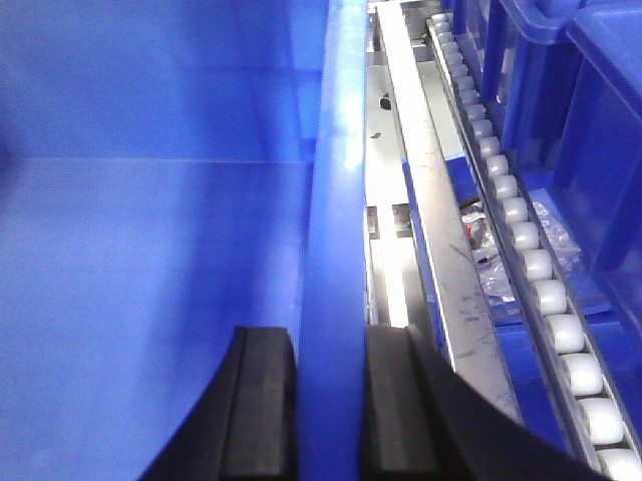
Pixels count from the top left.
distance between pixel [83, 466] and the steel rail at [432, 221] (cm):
32.3
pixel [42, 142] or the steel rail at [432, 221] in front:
pixel [42, 142]
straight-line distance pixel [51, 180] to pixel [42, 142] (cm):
2.5
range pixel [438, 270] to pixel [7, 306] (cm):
30.2
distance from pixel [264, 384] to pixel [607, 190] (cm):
35.7
